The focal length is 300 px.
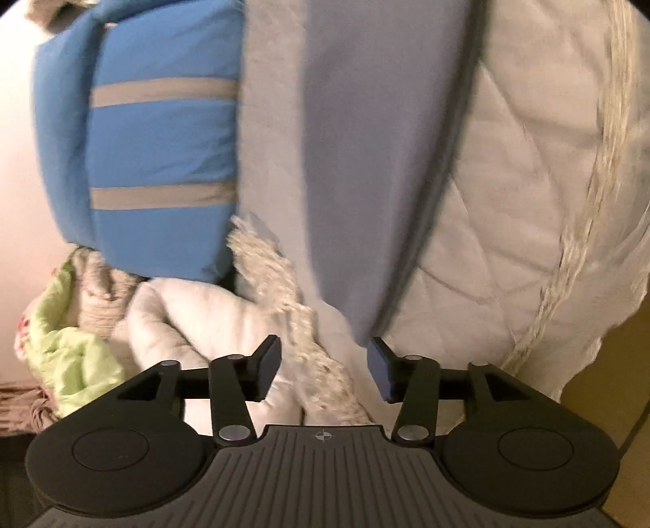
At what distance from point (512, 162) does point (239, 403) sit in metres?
0.138

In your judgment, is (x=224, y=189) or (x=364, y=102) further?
(x=224, y=189)

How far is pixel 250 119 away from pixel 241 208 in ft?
0.579

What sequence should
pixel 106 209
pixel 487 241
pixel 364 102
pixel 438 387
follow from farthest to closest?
1. pixel 106 209
2. pixel 364 102
3. pixel 487 241
4. pixel 438 387

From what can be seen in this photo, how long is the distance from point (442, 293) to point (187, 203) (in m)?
0.500

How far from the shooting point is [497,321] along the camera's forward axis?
13.4 centimetres

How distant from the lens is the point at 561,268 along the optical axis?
0.097 meters

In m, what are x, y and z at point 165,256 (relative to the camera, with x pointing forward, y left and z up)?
(0.558, 0.312, 0.030)

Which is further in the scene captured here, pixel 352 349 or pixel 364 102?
pixel 352 349

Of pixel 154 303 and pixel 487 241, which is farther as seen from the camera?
pixel 154 303

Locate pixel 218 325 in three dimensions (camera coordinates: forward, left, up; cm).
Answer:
(50.3, 17.6, -9.3)

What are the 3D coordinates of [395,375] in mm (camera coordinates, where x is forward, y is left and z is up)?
(99, -26, -36)

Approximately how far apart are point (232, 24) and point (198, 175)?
292 mm

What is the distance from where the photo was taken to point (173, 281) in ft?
1.863

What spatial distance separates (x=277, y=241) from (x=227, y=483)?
0.377 m

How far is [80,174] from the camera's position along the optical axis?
0.531 meters

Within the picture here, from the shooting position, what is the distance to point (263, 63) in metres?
0.348

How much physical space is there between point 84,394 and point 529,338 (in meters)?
0.482

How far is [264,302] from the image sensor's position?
1.478ft

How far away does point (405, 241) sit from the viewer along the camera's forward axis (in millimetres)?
175

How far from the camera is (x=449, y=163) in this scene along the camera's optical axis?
13.9cm

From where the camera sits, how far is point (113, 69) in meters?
0.381

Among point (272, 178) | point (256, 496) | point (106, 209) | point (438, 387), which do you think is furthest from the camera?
point (106, 209)
